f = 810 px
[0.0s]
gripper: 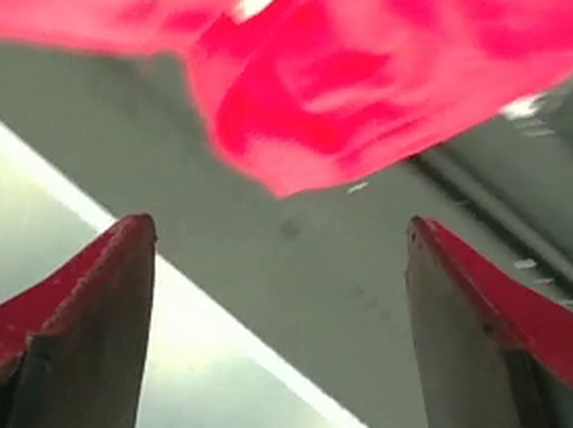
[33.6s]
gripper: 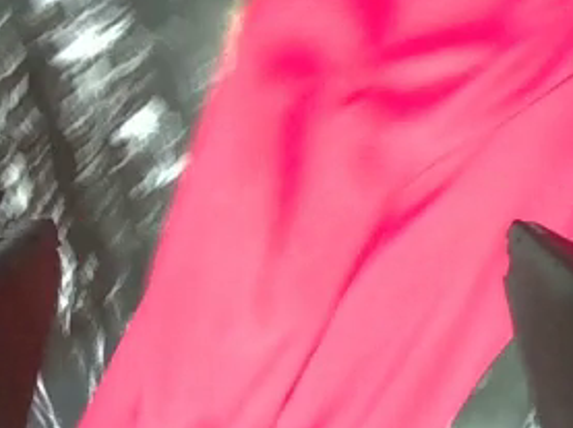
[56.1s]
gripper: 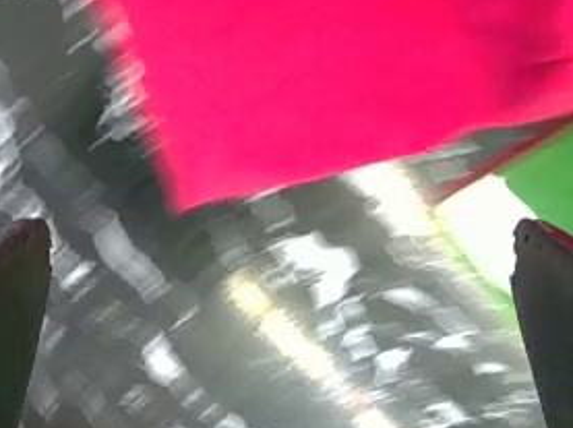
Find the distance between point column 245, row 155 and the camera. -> 34.3 cm
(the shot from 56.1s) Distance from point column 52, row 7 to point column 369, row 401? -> 25.9 cm
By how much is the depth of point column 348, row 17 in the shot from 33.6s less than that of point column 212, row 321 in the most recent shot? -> 12.0 cm
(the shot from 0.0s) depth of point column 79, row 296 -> 10.5 cm
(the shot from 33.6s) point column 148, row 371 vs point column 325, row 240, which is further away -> Point column 148, row 371
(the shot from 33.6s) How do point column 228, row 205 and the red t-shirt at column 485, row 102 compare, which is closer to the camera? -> The red t-shirt at column 485, row 102
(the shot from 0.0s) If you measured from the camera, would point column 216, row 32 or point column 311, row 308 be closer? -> Point column 216, row 32
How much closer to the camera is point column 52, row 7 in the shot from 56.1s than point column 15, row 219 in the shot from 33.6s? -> 11.8 cm
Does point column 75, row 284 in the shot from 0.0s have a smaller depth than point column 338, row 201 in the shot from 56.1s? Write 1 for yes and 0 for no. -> 1
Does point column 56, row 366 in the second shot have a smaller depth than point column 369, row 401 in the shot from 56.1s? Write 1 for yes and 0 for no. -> 0
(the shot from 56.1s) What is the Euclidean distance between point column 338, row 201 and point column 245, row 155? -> 6.3 cm
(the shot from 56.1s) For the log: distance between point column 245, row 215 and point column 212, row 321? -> 7.1 cm
